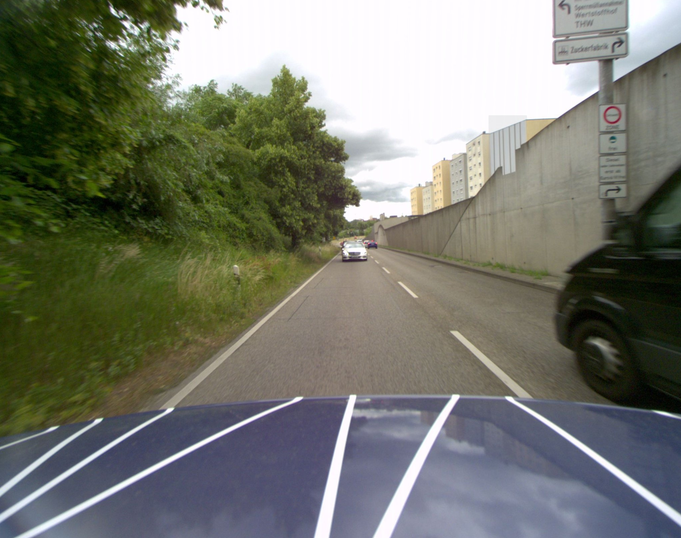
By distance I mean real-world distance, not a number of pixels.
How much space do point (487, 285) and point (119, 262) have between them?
10.0 meters

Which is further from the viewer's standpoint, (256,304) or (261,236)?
(261,236)

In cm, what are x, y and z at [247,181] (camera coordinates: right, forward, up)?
(-537, 1767, 516)

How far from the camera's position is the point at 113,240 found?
7120 millimetres

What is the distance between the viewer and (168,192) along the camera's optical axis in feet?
26.2

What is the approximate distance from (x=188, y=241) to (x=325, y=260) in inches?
628

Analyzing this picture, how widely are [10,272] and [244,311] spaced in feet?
12.3

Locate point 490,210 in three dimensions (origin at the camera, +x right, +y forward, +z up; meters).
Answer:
(6.62, 12.85, 2.57)

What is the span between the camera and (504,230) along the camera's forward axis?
11822 mm

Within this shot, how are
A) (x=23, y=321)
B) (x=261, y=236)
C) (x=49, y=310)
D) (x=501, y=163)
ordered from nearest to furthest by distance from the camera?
(x=23, y=321) < (x=49, y=310) < (x=261, y=236) < (x=501, y=163)

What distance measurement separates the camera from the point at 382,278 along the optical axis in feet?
42.5

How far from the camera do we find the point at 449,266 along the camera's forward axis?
15863 mm

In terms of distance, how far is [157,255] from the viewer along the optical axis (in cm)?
753

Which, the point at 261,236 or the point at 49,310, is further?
the point at 261,236

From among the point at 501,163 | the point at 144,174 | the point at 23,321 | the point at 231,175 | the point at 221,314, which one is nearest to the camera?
the point at 23,321

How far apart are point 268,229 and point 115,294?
1017 cm

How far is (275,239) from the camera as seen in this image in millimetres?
15070

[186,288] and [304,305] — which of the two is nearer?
[186,288]

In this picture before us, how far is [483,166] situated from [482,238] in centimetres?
6884

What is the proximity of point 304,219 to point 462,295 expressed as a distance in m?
12.2

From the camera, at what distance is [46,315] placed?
4028mm

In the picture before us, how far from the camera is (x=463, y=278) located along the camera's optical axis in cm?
1180

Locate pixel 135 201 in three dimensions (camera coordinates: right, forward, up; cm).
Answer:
(-469, 715, 159)
